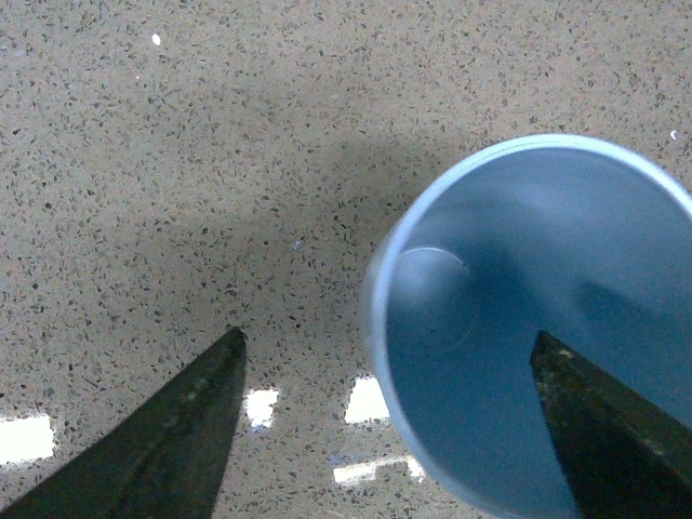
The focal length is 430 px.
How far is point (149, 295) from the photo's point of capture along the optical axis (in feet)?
0.596

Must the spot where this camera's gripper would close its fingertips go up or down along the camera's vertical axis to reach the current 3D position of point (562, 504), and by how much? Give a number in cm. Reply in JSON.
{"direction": "down", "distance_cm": 2.7}

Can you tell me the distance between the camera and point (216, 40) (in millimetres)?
191

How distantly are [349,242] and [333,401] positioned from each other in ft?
0.226

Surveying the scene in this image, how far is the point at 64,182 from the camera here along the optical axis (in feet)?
0.596

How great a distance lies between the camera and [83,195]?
0.182 m

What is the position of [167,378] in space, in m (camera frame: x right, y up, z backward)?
(-0.075, -0.047, -0.180)

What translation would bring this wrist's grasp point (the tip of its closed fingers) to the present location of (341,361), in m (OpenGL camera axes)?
(-0.011, -0.020, -0.085)

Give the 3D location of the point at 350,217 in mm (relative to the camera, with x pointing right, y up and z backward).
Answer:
(2, 21, -190)

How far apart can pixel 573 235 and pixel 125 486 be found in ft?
0.389

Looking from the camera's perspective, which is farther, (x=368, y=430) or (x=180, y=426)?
(x=368, y=430)

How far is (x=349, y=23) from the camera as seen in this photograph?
196mm

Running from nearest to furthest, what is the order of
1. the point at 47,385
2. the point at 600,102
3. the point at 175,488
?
the point at 175,488 < the point at 47,385 < the point at 600,102

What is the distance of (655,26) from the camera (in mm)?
207

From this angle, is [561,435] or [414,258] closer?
[561,435]

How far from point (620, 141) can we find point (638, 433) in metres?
0.180

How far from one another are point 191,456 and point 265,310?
0.370 ft

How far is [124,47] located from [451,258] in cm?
17.1

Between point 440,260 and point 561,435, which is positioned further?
point 440,260

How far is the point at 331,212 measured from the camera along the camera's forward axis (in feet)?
0.623

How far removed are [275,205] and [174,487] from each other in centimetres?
13.4

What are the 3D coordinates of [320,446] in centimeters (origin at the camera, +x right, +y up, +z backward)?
(-1.1, -7.7, -18.4)

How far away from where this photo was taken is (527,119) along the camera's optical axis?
0.199 meters

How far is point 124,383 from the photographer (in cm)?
17.9

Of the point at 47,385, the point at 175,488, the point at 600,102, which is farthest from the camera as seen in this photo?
the point at 600,102

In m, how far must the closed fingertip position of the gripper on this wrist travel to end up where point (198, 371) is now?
0.042

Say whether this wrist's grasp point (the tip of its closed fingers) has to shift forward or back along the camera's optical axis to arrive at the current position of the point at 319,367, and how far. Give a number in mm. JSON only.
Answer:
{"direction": "forward", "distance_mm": 84}
